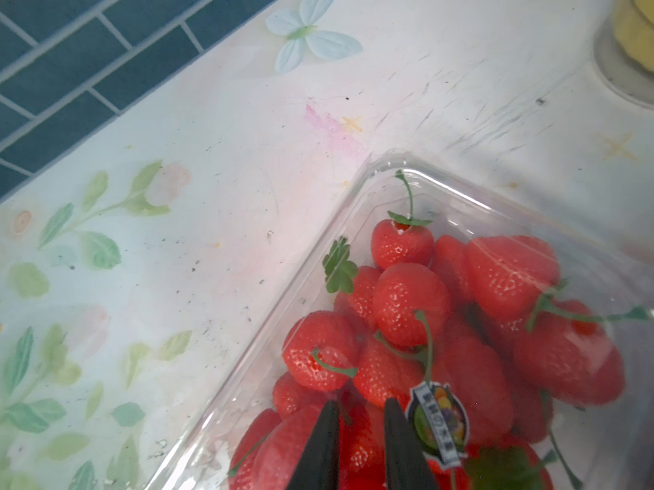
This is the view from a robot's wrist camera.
- Please tell me whether the spot at pixel (215, 96) or the round sticker @ (439, 424) is farther from the camera.
- It's the spot at pixel (215, 96).
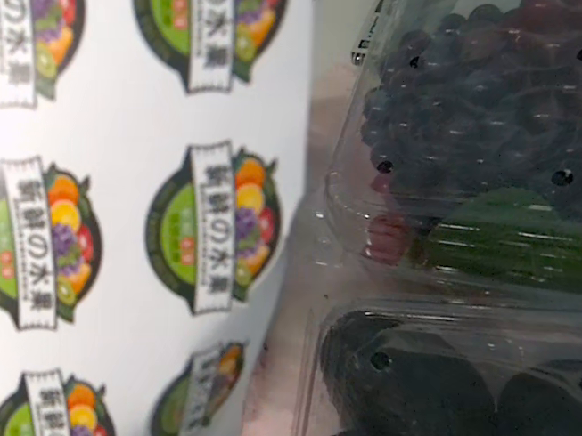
- Please tell me whether the sticker sheet @ (49, 143) or the spot at pixel (477, 242) is farther from the camera.
- It's the spot at pixel (477, 242).
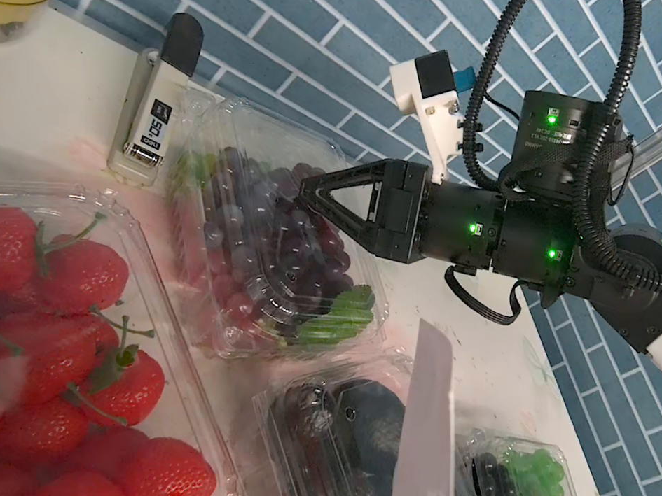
- Please tell me whether the strawberries @ (8, 373) or the spot at pixel (159, 202) is farther from the camera.
- It's the spot at pixel (159, 202).
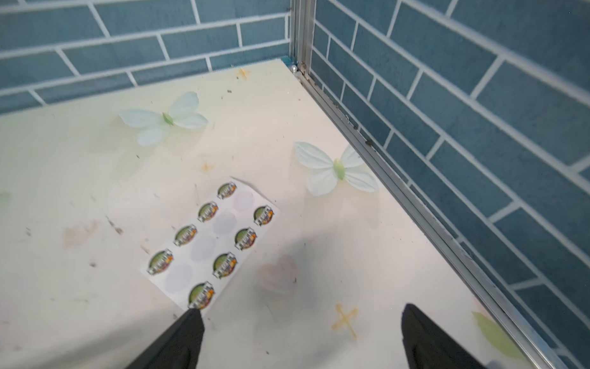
- Please tell me whether the spot at pixel (314, 342) or the sticker sheet @ (211, 246) is farther from the camera.
- It's the sticker sheet @ (211, 246).
